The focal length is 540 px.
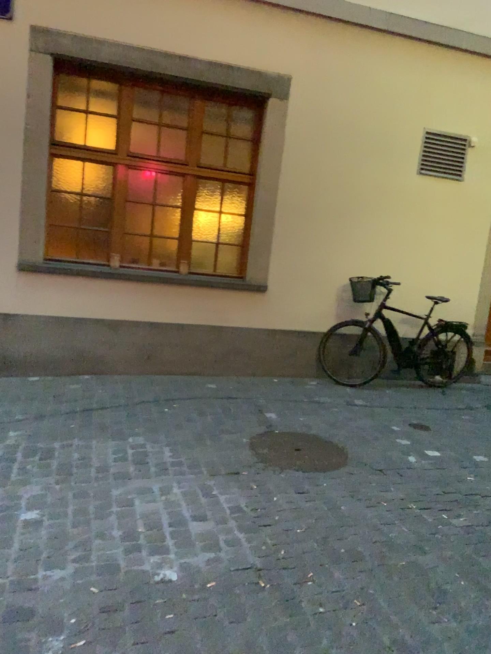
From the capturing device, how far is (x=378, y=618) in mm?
2100

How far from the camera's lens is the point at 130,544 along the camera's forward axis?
252 centimetres

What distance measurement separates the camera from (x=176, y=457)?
3602mm

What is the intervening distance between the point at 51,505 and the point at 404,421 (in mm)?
3069

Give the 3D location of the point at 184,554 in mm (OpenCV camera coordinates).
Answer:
(-273, 1061, 2461)

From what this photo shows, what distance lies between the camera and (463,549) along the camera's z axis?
105 inches

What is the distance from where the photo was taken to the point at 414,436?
14.4 ft

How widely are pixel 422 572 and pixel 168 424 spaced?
2259 millimetres

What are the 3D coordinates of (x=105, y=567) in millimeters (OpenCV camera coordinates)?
(-596, 1056, 2324)

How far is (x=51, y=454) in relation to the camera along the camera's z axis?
3.48 meters

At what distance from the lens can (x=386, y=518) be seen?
9.65ft

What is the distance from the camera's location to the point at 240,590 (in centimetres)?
222

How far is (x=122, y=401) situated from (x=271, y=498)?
1935 mm

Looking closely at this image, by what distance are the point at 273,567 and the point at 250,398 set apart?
2.59 metres

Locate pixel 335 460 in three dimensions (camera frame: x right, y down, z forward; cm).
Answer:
(62, 97, 376)

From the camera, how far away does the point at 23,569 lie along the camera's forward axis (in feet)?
7.45

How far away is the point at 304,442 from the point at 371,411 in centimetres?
114
